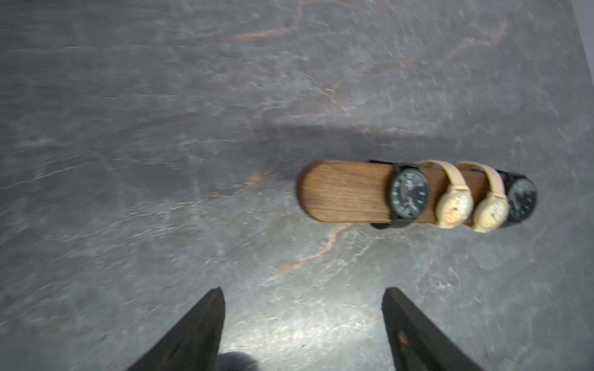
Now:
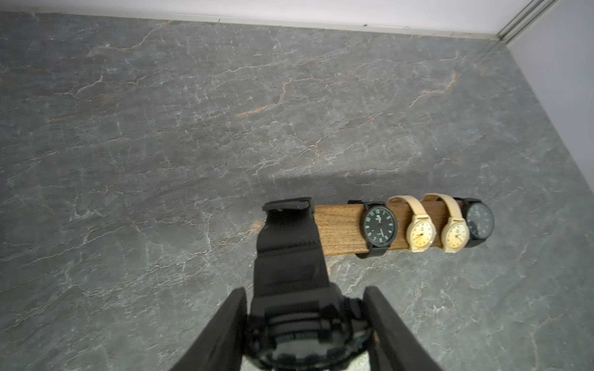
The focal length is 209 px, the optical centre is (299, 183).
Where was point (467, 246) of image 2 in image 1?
[500, 227]
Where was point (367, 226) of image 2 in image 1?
[394, 193]
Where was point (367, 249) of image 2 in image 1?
[388, 220]
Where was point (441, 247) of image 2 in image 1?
[470, 225]
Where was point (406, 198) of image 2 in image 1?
[441, 163]
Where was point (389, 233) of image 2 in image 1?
[418, 203]
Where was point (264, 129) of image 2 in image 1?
[272, 60]
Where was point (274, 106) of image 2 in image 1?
[285, 32]
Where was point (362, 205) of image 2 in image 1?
[391, 167]
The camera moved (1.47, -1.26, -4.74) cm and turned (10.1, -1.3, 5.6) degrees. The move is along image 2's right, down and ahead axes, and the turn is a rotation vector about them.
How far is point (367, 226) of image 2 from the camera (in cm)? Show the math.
In image 1: (394, 193)
Lens distortion: small
Corrected for the turn = (394, 193) rotated by (-10.1, 1.3, -5.6) degrees = (404, 221)
Disparity in x = 404 - 367 = 37 px
Pixels from centre = 404 - 299 = 105 px
Depth = (focal length · move right - pixels from centre · move ahead) / disparity = (209 · 1.47 - 105 · (-4.74)) / 37 = (307.23 - (-497.7)) / 37 = 804.93 / 37 = 21.8 cm
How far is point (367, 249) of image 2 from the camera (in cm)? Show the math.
In image 1: (388, 220)
Lens distortion: small
Corrected for the turn = (388, 220) rotated by (-10.1, 1.3, -5.6) degrees = (403, 250)
Disparity in x = 403 - 367 = 36 px
Pixels from centre = 403 - 299 = 104 px
Depth = (focal length · move right - pixels from centre · move ahead) / disparity = (209 · 1.47 - 104 · (-4.74)) / 36 = (307.23 - (-492.96)) / 36 = 800.19 / 36 = 22.2 cm
